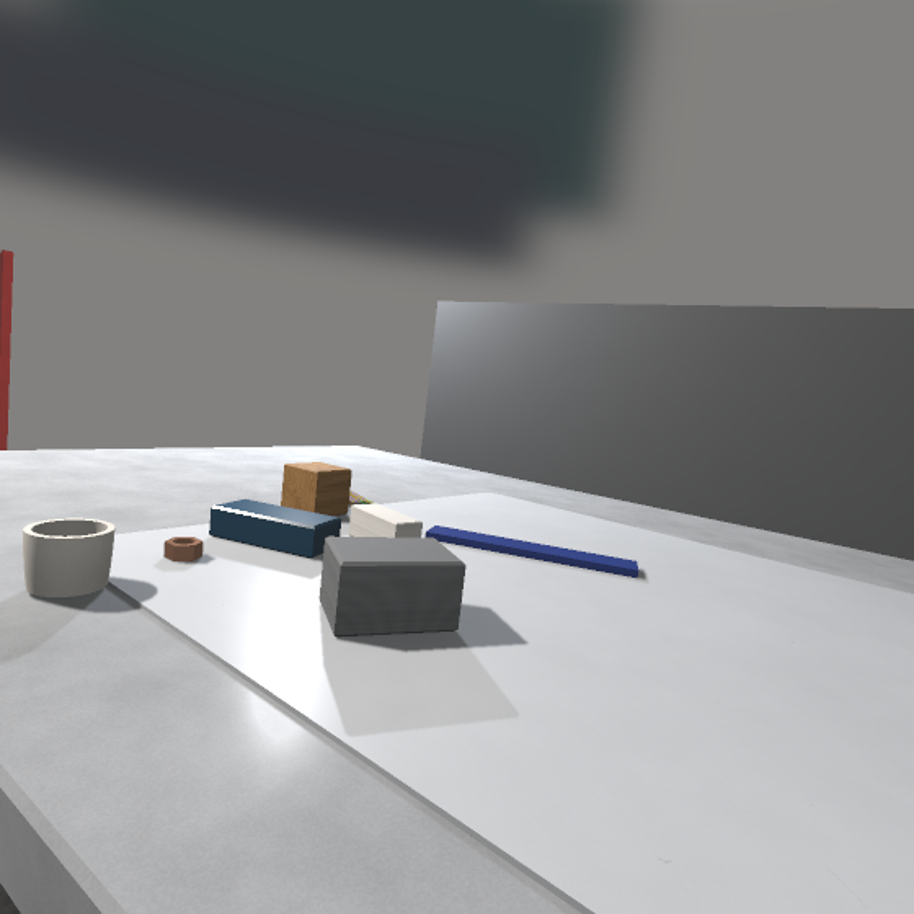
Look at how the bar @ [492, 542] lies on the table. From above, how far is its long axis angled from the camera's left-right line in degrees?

~15°.

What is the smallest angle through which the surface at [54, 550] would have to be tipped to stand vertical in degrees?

~2°.

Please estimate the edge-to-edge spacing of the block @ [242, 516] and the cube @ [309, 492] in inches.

~2 inches.

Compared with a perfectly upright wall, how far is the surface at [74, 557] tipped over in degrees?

~2°.

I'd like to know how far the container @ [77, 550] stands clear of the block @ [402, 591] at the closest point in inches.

~4 inches.

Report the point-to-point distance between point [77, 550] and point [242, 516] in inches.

~4 inches.

